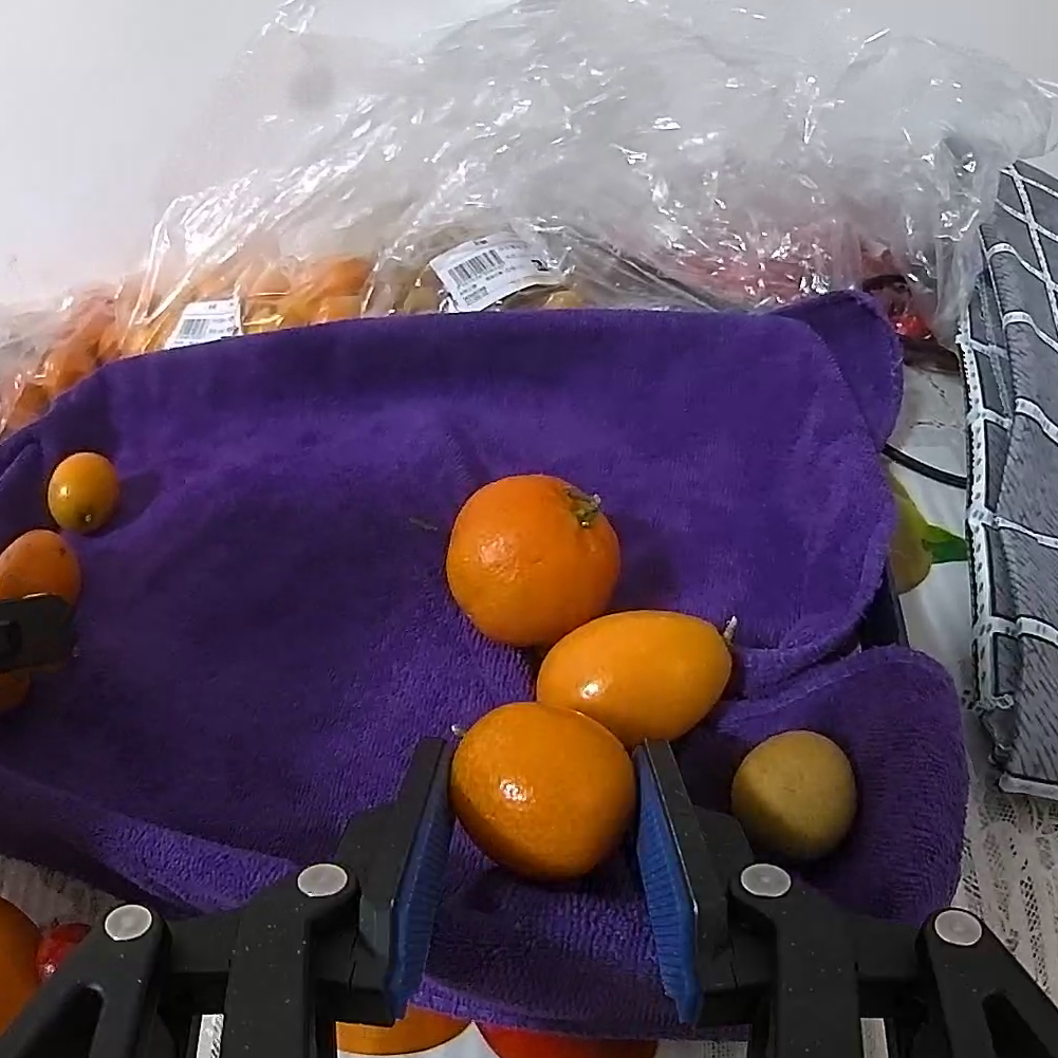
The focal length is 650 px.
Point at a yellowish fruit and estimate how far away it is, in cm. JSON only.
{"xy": [638, 671], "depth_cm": 13.1}
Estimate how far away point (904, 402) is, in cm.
22.9
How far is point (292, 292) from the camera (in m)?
0.280
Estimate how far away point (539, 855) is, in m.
0.099
